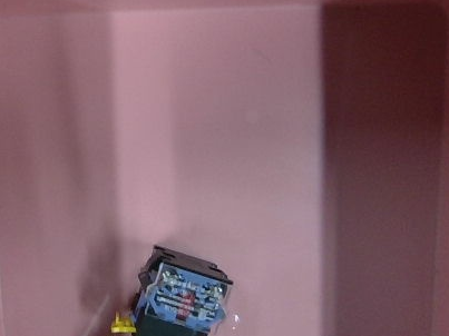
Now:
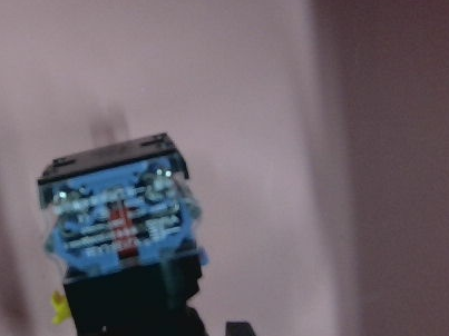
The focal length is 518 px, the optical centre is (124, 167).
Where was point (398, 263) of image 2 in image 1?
[358, 325]
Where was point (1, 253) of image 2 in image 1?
[114, 297]
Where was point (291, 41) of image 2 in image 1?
[307, 185]
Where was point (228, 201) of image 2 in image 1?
[261, 276]
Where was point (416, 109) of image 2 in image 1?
[374, 231]
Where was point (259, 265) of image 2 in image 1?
[274, 319]
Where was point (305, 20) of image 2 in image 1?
[316, 174]
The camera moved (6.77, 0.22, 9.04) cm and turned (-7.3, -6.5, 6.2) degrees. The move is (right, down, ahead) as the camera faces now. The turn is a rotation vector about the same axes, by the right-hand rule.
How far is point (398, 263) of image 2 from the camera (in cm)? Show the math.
In image 1: (358, 325)
Lens distortion: small
Corrected for the turn = (358, 325) rotated by (7.3, 6.5, -6.2) degrees = (438, 233)
Shift in x = 438 - 398 = 40 px
Pixels from centre = 438 - 124 = 314 px
Depth = (focal length * move right - pixels from centre * move ahead) / shift = (518 * 6.77 - 314 * 9.04) / 40 = (3506.86 - 2838.56) / 40 = 668.3 / 40 = 16.7 cm
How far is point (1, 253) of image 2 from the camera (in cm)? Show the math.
In image 1: (114, 297)
Lens distortion: small
Corrected for the turn = (114, 297) rotated by (7.3, 6.5, -6.2) degrees = (183, 226)
Shift in x = 183 - 1 = 182 px
Pixels from centre = 183 - 124 = 59 px
Depth = (focal length * move right - pixels from centre * move ahead) / shift = (518 * 6.77 - 59 * 9.04) / 182 = (3506.86 - 533.36) / 182 = 2973.5 / 182 = 16.3 cm
